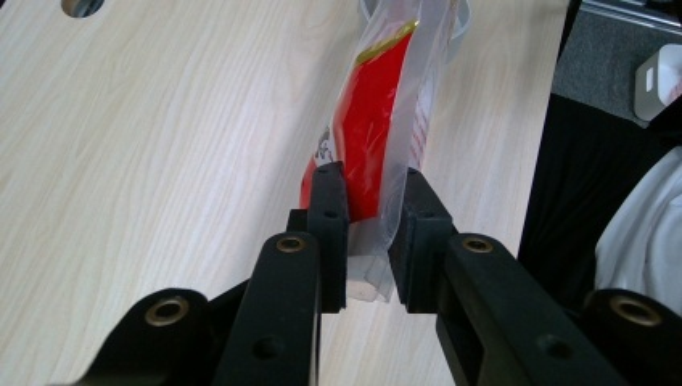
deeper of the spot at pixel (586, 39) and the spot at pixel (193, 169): the spot at pixel (586, 39)
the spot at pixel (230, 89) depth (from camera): 356 millimeters
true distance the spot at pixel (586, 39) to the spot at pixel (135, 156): 1280 millimeters
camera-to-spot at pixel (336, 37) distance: 369 millimeters
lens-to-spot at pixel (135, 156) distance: 339 millimeters
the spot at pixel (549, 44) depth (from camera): 362 millimeters
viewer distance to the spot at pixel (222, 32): 373 millimeters
